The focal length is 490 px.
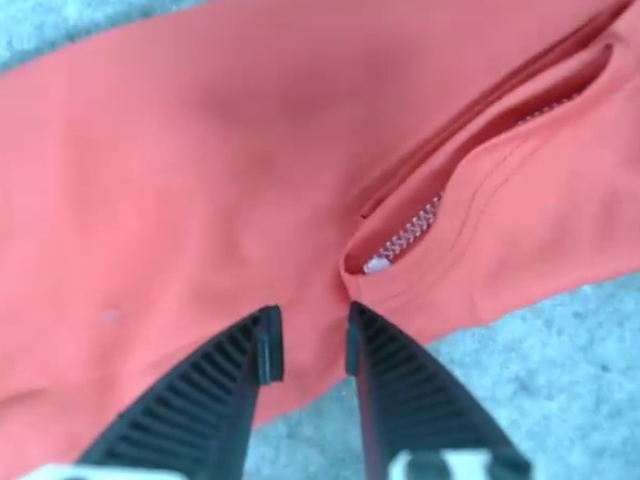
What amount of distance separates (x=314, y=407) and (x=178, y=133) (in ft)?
0.394

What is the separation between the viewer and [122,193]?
0.565ft

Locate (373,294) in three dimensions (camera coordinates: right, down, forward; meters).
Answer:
(0.019, 0.020, 0.176)

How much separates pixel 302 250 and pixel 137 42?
0.088m

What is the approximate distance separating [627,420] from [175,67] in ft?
0.738

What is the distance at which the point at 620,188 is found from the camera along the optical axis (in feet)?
0.543

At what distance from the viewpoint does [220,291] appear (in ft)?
0.606

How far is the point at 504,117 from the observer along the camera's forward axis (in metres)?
0.164

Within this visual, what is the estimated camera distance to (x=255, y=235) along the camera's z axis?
0.178 meters

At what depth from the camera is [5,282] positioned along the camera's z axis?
0.594 ft

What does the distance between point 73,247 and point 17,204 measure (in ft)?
0.077

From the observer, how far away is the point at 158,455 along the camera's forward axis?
8.1 cm

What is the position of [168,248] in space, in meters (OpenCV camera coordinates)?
(-0.055, 0.003, 0.179)

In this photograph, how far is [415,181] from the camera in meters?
0.168

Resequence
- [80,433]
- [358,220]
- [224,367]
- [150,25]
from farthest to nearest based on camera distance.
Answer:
[80,433] > [358,220] > [150,25] > [224,367]

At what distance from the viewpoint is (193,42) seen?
0.519 ft

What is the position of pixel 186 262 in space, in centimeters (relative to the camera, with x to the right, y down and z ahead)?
(-4.9, 0.8, 18.1)

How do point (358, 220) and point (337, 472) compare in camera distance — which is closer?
point (358, 220)

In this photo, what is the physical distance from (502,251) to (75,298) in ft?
0.517

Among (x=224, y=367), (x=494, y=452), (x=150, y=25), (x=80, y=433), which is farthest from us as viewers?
(x=80, y=433)

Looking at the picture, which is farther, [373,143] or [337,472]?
[337,472]

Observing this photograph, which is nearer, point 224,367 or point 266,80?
point 224,367
